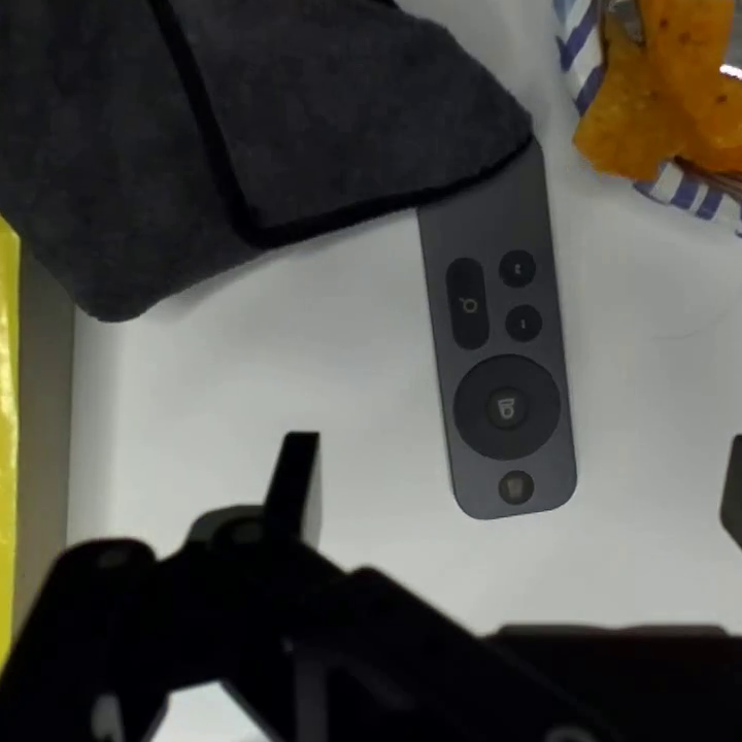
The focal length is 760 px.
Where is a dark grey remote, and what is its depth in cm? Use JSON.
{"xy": [487, 243], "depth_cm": 26.5}
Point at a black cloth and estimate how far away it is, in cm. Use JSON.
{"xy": [180, 132], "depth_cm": 22.3}
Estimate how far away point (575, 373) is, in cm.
28.0
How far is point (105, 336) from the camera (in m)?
0.269
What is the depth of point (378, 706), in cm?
8.4
